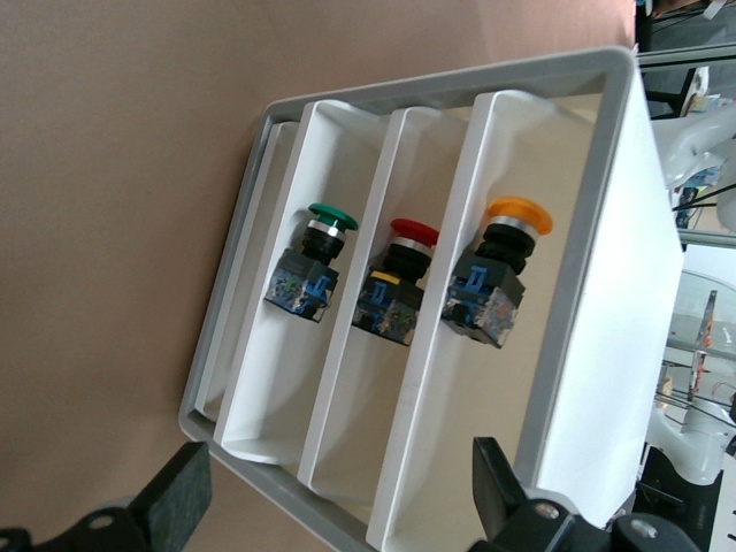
**Which is further into the scene, the surface at (590,334) or the red-capped button at (397,282)?**
the red-capped button at (397,282)

**From the camera's point of view, is the top drawer at (453,380) or the surface at (289,200) farther away?**
the surface at (289,200)

**What's the depth of the surface at (46,64) in this frame? A rough figure will do.**
roughly 267 mm

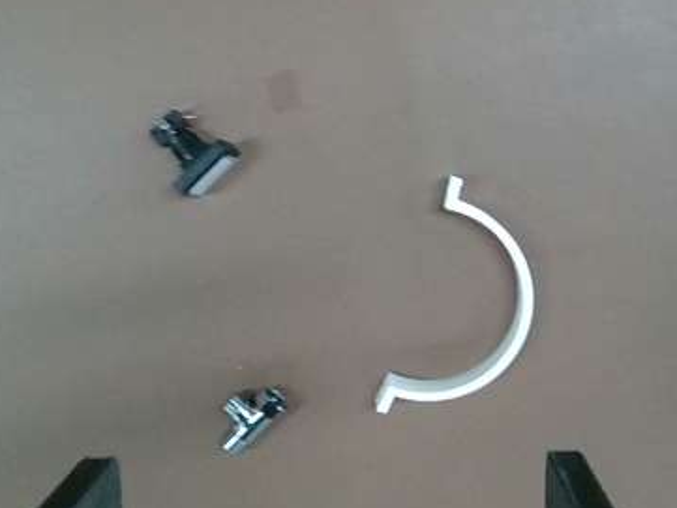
**What's the depth of the white curved strip at (527,304) in this frame? A rough figure will do.**
roughly 567 mm

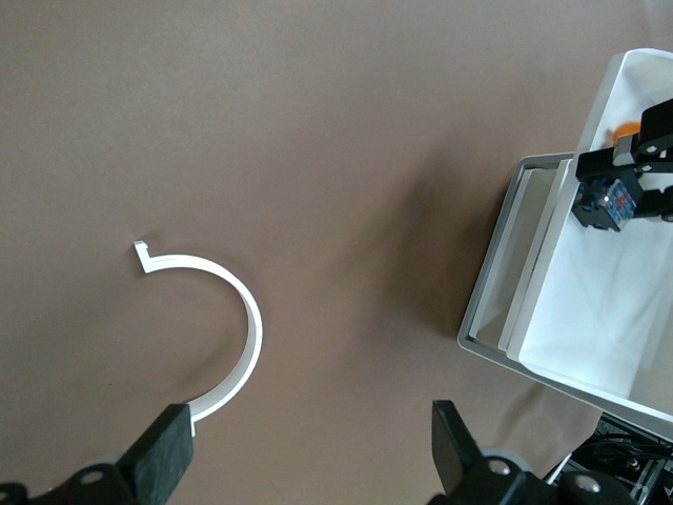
**What's the depth of the surface at (2,319) in this frame? A rough figure will do.**
roughly 321 mm

